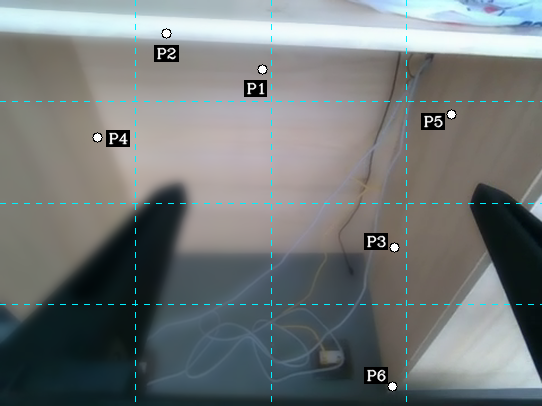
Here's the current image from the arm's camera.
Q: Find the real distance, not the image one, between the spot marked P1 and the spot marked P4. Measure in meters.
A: Roughly 0.413m.
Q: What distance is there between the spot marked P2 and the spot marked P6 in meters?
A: Roughly 0.959m.
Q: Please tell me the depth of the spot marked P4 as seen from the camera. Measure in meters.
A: Roughly 0.899m.
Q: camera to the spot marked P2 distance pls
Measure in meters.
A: Roughly 0.304m.
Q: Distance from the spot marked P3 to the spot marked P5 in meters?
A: Roughly 0.395m.
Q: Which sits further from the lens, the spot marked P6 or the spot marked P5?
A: The spot marked P6.
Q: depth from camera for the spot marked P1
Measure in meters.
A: Roughly 0.813m.
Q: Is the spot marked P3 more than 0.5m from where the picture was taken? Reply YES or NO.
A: YES.
